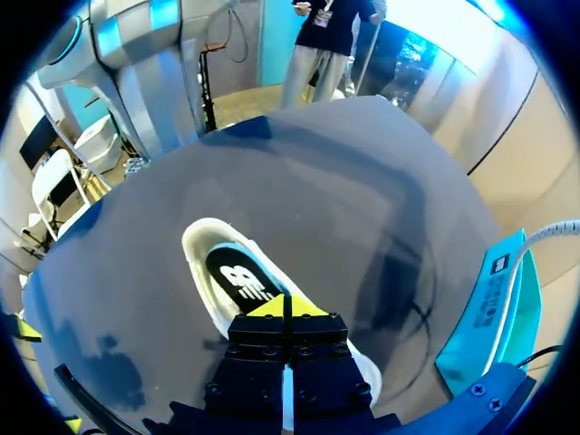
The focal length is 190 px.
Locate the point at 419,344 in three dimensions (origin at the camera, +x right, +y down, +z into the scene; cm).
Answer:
(21.4, 20.2, 21.1)

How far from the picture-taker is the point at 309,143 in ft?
1.25

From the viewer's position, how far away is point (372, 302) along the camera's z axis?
244mm

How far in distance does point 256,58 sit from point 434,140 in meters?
2.10

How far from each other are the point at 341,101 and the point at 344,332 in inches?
24.74

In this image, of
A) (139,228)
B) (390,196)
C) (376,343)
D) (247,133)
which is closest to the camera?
(376,343)

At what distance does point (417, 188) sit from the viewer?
363mm

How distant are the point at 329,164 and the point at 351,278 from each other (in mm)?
219

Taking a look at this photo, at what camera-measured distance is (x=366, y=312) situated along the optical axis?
0.778ft

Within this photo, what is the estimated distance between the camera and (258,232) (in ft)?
0.92

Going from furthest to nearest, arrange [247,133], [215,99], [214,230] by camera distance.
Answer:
1. [215,99]
2. [247,133]
3. [214,230]

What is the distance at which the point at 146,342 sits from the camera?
0.18 metres

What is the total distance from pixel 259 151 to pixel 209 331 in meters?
0.32

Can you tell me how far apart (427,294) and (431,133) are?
1.81 metres

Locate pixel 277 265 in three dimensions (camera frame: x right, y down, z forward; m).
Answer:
(-0.015, 0.060, 0.260)

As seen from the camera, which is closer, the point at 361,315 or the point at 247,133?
the point at 361,315

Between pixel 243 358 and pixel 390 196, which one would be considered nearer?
pixel 243 358

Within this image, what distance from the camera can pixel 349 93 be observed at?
1828 mm

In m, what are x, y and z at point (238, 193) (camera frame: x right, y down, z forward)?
(-0.082, -0.047, 0.308)

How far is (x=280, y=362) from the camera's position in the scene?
2.37 inches

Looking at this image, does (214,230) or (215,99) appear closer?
(214,230)

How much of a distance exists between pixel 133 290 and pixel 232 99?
2218 mm

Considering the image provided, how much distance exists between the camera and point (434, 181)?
386 mm
